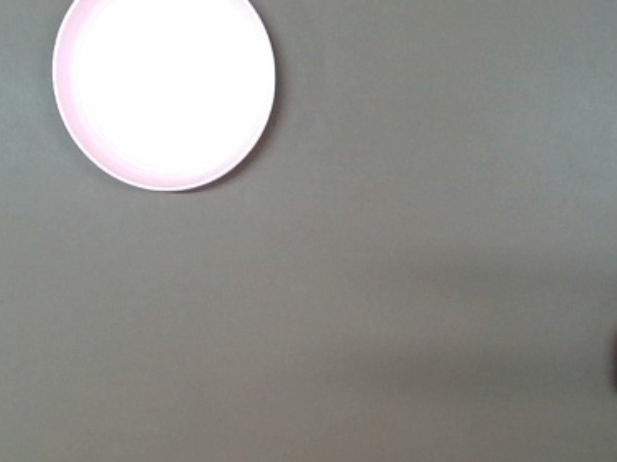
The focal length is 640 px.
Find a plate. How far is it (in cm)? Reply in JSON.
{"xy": [165, 64], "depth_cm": 58.1}
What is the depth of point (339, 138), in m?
0.598
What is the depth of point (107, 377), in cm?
64.3
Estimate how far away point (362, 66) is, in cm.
58.6
